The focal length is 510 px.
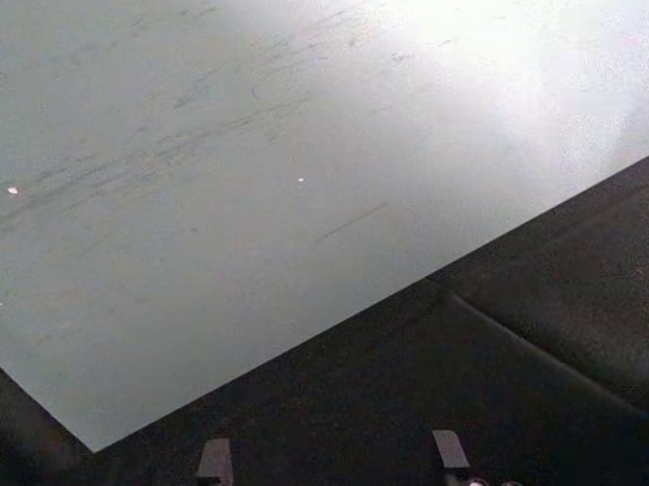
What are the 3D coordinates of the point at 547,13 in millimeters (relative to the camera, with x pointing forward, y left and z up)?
(758, -326, 337)

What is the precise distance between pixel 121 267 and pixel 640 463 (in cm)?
57.9

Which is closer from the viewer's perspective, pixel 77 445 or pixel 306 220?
pixel 77 445

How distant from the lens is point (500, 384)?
318mm

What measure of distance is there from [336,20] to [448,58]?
0.571ft

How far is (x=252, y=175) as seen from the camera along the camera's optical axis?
26.47 inches

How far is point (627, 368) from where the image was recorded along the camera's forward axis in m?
0.30

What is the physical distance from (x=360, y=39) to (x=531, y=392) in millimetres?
516

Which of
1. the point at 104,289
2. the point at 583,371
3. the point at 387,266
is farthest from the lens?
the point at 387,266

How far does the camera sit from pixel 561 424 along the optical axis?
28.0 centimetres

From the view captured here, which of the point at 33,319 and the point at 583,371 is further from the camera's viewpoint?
the point at 33,319

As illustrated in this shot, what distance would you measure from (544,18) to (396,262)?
1.373 ft

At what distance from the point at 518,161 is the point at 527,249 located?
440 millimetres

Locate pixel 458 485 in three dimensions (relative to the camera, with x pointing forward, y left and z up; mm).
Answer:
(155, -41, -74)

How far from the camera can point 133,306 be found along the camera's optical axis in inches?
26.21

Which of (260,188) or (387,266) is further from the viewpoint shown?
(387,266)

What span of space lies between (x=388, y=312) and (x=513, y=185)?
502mm

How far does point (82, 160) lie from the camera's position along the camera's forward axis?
0.60 meters

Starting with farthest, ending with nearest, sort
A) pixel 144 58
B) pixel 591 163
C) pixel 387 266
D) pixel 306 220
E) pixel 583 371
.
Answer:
pixel 591 163 → pixel 387 266 → pixel 306 220 → pixel 144 58 → pixel 583 371

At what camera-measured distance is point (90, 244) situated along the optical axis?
625 mm

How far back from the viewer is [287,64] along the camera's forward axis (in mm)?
648

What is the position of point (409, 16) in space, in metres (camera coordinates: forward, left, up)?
(0.685, -0.113, 0.302)

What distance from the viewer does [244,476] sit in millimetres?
323
